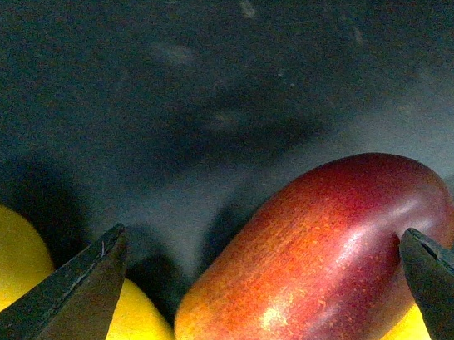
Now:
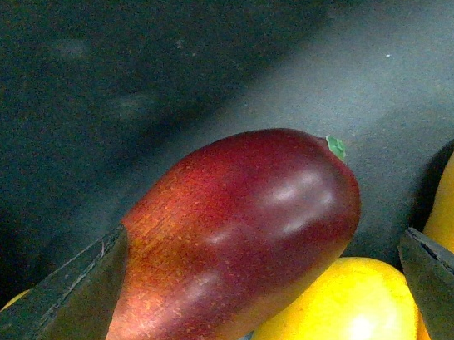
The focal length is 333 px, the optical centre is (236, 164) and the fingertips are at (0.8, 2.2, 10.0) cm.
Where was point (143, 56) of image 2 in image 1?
[245, 76]
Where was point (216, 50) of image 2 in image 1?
[314, 84]
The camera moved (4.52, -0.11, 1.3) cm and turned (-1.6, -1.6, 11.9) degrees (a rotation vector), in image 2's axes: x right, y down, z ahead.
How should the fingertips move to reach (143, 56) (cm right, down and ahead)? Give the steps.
Same point in image 1: (245, 76)
Lens distortion: small
With the camera's turn undone = (245, 76) rotated by (1.6, 1.6, -11.9) degrees = (235, 65)
Parallax in x = 235 - 143 = 92 px
Pixels from centre = 235 - 236 = -1 px
Depth = (focal length * move right - pixels from centre * move ahead) / parallax = (333 * 4.52 - (-1) * 1.3) / 92 = (1505.16 - (-1.3)) / 92 = 1506.46 / 92 = 16.4 cm
Right of the camera = (x - centre x) * depth / focal length = (143 - 236) * 16.4 / 333 = -4.6 cm
Down from the camera = (y - centre y) * depth / focal length = (56 - 164) * 16.4 / 333 = -5.3 cm
Offset = (right, down, depth) - fingertips = (-4.6, -5.3, 16.4) - (0.8, 2.2, 10.0) = (-5.4, -7.5, 6.4) cm
Between the fingers? no
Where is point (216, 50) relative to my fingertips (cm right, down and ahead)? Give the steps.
Same point in image 1: (314, 84)
Lens distortion: small
With the camera's turn undone = (314, 84) rotated by (1.6, 1.6, -11.9) degrees = (305, 58)
Parallax in x = 305 - 216 = 89 px
Pixels from centre = 305 - 236 = 69 px
Depth = (focal length * move right - pixels from centre * move ahead) / parallax = (333 * 4.52 - 69 * 1.3) / 89 = (1505.16 - 89.7) / 89 = 1415.46 / 89 = 15.9 cm
Right of the camera = (x - centre x) * depth / focal length = (216 - 236) * 15.9 / 333 = -1.0 cm
Down from the camera = (y - centre y) * depth / focal length = (50 - 164) * 15.9 / 333 = -5.4 cm
Offset = (right, down, depth) - fingertips = (-1.0, -5.4, 15.9) - (0.8, 2.2, 10.0) = (-1.8, -7.6, 5.9) cm
Between the fingers? no
